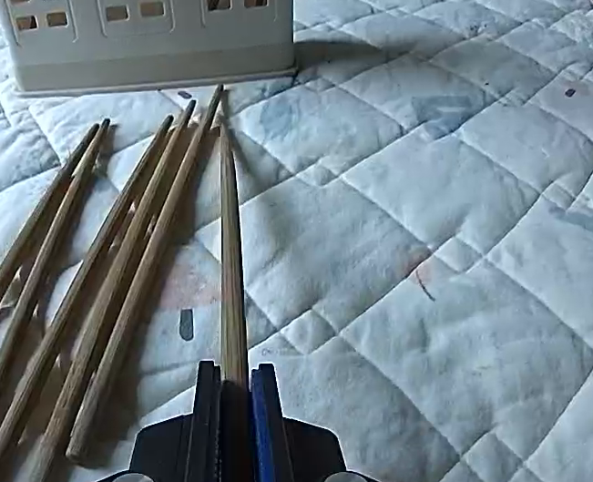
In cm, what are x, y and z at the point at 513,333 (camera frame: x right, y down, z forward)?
(8.2, 3.4, 19.9)

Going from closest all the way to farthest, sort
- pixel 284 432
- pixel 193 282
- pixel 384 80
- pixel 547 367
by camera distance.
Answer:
pixel 284 432 → pixel 547 367 → pixel 193 282 → pixel 384 80

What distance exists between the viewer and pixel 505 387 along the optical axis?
18.2 cm

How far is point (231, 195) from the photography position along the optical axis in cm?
24.3

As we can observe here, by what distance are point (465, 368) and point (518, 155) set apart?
5.76 inches

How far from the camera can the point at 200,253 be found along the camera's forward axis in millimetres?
230

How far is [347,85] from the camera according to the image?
0.342 meters

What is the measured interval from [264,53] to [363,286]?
7.36 inches

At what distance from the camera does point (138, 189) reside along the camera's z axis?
25.8 centimetres

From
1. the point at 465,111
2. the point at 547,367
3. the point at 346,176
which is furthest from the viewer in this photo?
the point at 465,111

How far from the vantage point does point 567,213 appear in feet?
0.821

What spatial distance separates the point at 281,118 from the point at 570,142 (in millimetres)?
170

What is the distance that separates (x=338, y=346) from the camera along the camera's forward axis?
0.196 m

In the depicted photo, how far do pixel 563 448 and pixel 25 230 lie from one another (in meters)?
0.236

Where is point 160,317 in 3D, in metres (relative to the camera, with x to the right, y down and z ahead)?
(-0.050, 0.029, 0.203)

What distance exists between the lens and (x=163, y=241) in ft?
0.749

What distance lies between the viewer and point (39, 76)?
0.333m

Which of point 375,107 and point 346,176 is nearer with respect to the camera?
point 346,176

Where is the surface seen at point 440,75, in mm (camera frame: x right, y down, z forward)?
(97, -109, 353)

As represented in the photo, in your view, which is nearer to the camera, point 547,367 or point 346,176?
point 547,367

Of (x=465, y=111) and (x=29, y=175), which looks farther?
(x=465, y=111)

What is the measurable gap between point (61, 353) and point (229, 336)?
0.067 meters

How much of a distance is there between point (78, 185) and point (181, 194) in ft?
0.176
